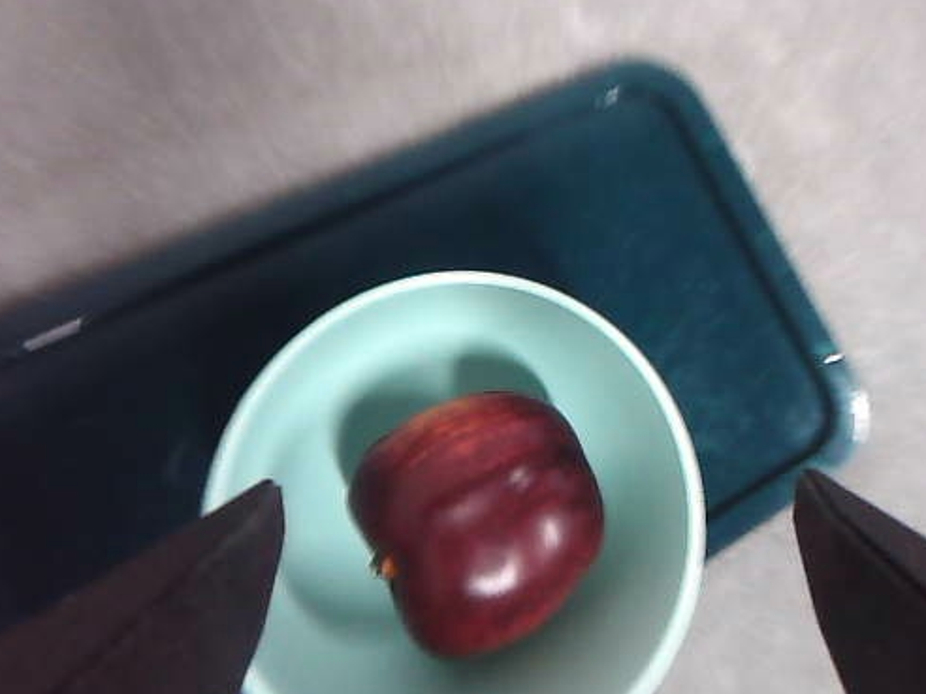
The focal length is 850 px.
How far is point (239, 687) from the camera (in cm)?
11.0
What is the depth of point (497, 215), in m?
0.28
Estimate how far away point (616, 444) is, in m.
0.24
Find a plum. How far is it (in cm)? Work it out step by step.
Location: (477, 521)
Endpoints: (429, 408), (538, 627)
Size in the image = √((538 - 429)² + (627 - 408)²) = 245 px
True size ≈ 6.2 cm
Distance = focal length · true size / size in the image = 850 · 6.2 / 245 = 21.5 cm
